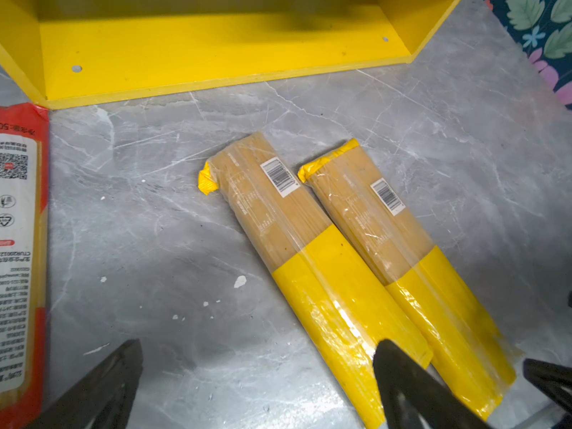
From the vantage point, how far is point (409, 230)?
0.265m

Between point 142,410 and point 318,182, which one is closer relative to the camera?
point 142,410

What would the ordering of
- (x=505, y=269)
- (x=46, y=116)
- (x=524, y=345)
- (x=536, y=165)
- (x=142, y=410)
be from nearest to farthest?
(x=142, y=410) < (x=46, y=116) < (x=524, y=345) < (x=505, y=269) < (x=536, y=165)

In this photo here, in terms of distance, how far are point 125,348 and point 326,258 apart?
0.170 metres

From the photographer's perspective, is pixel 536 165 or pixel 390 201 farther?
pixel 536 165

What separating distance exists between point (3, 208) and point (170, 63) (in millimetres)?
215

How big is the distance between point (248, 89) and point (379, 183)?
195 millimetres

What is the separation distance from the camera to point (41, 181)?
0.194 metres

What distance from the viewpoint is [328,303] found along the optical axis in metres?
0.210

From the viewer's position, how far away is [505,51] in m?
0.496

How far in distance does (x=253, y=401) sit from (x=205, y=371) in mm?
46

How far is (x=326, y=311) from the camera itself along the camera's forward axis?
20.8cm

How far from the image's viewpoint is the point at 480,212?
338mm

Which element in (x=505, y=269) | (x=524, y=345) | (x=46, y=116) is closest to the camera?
(x=46, y=116)

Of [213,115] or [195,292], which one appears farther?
[213,115]

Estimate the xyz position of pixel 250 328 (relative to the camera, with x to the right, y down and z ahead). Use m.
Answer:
(-0.033, 0.097, 0.214)

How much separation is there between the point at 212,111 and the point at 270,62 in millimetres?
105

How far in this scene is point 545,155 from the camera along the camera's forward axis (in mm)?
414

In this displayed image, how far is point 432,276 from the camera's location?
25.0 centimetres

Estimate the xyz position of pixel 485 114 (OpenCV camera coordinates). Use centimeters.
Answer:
(30.9, -14.6, 41.3)

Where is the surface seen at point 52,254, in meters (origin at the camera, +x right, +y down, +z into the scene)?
(-0.205, 0.033, 0.188)

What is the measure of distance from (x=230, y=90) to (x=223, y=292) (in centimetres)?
23.0

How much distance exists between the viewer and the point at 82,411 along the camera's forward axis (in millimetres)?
57
